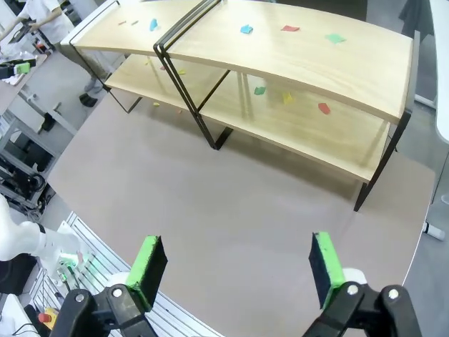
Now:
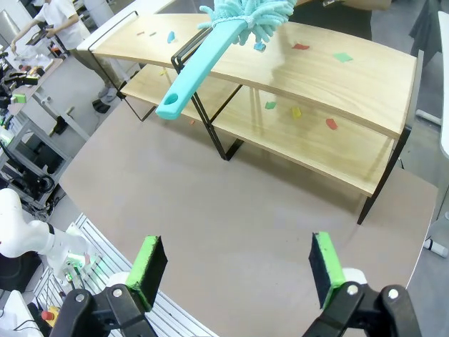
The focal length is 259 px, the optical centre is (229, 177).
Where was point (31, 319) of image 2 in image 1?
[29, 322]
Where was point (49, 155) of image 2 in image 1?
[38, 153]
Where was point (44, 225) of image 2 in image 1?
[35, 226]
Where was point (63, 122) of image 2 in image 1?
[51, 119]
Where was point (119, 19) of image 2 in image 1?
[100, 10]
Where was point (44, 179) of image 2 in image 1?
[35, 178]
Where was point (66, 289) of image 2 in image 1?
[61, 289]
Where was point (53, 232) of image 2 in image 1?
[44, 232]
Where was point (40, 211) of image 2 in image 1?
[32, 210]
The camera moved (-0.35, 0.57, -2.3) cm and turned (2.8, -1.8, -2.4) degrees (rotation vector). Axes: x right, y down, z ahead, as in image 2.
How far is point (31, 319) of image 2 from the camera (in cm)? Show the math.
In image 1: (29, 322)
Lens distortion: too large to triangulate
Depth ≈ 67.8 cm
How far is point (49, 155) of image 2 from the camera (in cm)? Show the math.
In image 1: (38, 153)
Lens distortion: too large to triangulate
Depth ≈ 205.5 cm
